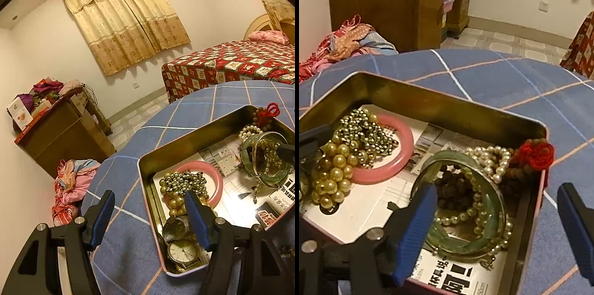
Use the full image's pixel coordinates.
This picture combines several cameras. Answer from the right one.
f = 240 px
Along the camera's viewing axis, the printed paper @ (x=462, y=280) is 14.4 cm out.
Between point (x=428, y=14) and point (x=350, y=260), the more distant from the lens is point (x=428, y=14).
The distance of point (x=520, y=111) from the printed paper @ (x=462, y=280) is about 20.0 cm.
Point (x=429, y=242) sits 16.1 cm from the camera.
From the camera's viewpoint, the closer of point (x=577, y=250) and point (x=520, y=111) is point (x=577, y=250).
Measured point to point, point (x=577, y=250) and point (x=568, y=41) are 235.2 cm apart.
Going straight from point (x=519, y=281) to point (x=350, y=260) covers 8.4 cm.
